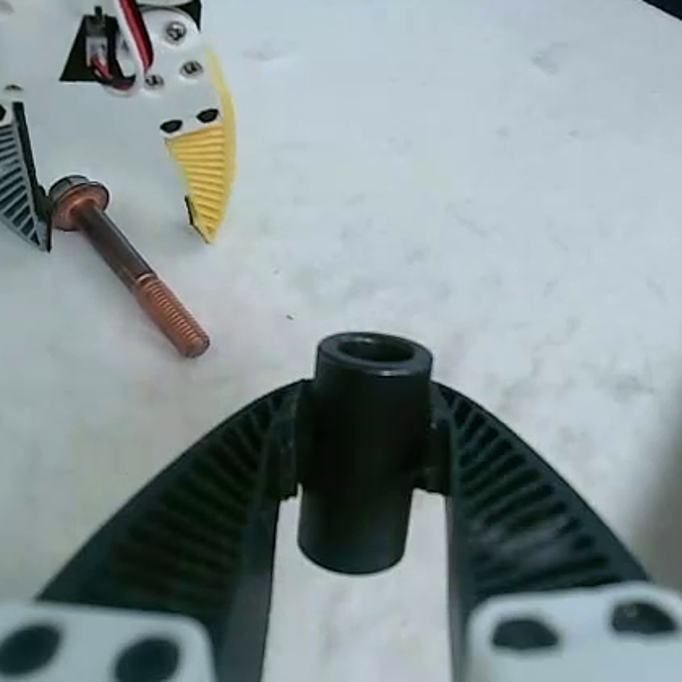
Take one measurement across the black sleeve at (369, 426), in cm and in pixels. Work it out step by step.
Actual size ~ 4.3 cm
Opposite edges: (369, 332), (369, 574)
Size in the image = 574 - 332 = 242 px
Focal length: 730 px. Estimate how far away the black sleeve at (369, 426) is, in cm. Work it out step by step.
Distance = focal length * actual size / size in the image = 730 * 4.3 / 242 = 13.0 cm
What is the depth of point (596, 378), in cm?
25.4
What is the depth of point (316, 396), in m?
0.128
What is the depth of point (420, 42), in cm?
36.7
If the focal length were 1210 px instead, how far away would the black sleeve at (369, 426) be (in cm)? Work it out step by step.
Distance = focal length * actual size / size in the image = 1210 * 4.3 / 242 = 21.5 cm
